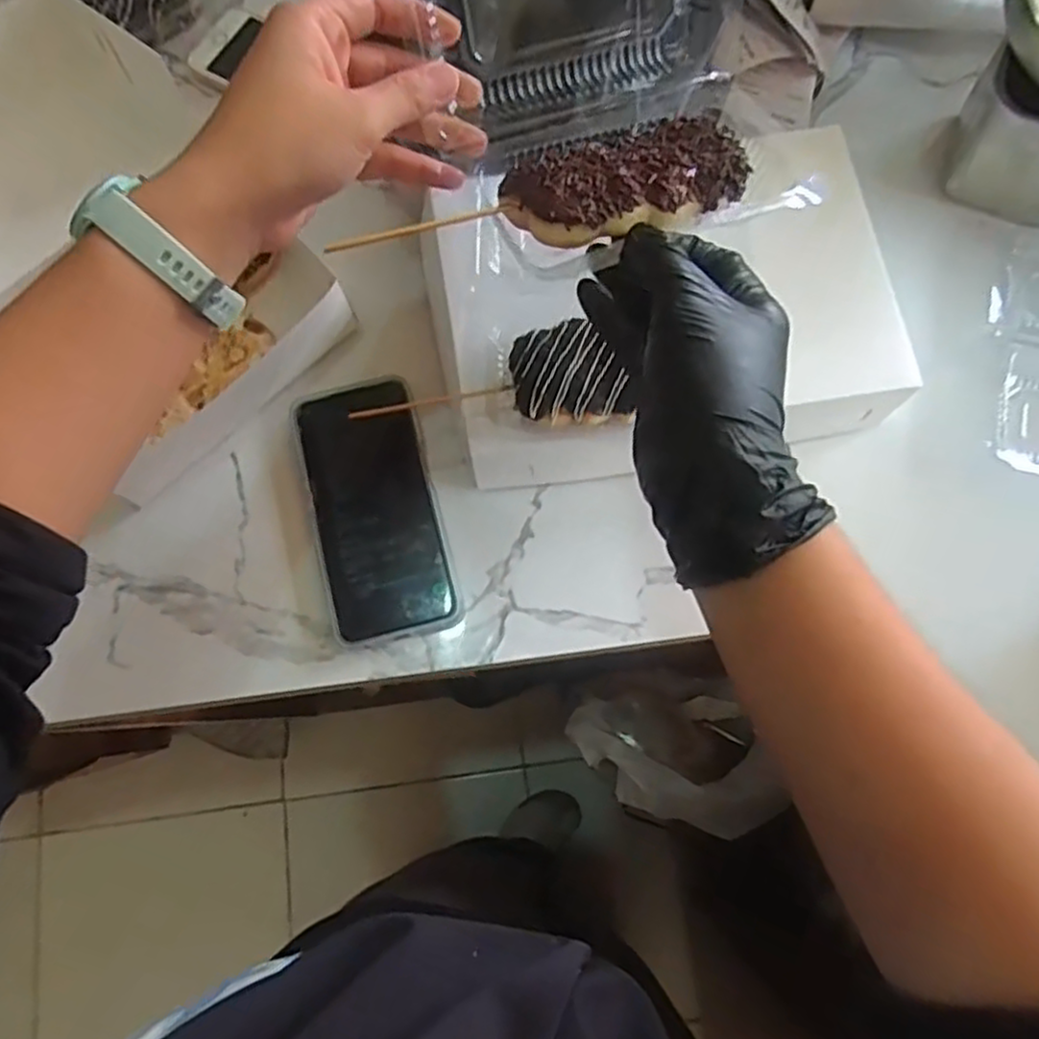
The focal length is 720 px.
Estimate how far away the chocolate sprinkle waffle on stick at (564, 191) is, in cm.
31.6
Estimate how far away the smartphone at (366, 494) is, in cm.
45.5
